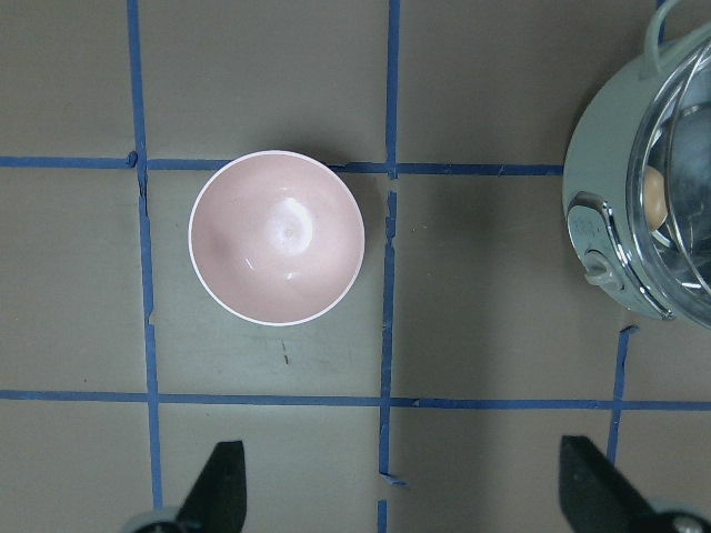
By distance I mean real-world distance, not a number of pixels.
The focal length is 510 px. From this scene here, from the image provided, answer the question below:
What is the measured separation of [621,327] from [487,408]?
0.518 feet

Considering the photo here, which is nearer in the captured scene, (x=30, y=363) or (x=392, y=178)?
(x=392, y=178)

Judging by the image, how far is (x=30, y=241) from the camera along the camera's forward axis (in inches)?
19.85

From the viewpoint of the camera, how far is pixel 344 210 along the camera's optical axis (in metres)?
0.46

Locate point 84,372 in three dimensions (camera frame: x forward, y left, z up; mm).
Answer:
(527, 283, -110)

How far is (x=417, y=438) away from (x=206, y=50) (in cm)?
43.4

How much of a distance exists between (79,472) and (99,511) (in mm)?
49

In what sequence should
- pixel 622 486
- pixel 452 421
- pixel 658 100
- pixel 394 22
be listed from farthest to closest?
pixel 452 421
pixel 394 22
pixel 658 100
pixel 622 486

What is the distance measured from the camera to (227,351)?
1.715 ft

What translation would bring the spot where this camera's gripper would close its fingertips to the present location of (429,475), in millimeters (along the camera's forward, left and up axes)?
(384, -61, -165)

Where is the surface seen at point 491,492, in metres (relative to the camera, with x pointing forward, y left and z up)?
(0.547, -0.140, -0.242)

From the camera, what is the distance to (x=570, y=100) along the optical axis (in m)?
0.48

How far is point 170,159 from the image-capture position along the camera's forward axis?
0.49m

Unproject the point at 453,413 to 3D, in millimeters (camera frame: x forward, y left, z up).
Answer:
(533, -97, -154)

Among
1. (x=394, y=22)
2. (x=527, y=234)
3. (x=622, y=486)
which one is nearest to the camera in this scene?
(x=622, y=486)

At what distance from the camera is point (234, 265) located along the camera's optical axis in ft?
1.58

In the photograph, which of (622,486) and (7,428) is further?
(7,428)

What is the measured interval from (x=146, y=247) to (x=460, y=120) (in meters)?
0.33

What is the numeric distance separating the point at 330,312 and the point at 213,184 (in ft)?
0.56

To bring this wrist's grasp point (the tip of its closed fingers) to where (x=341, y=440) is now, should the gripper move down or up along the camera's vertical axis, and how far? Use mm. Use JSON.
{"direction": "down", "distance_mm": 125}

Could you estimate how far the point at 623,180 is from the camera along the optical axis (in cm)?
37.0

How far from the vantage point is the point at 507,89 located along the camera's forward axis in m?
0.48

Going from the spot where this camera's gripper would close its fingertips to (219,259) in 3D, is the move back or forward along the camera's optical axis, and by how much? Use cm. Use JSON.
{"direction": "forward", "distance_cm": 30.8}

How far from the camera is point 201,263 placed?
0.45m

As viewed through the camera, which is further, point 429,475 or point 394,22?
point 429,475

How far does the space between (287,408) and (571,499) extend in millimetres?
425

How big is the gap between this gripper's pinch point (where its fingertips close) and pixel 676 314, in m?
0.32
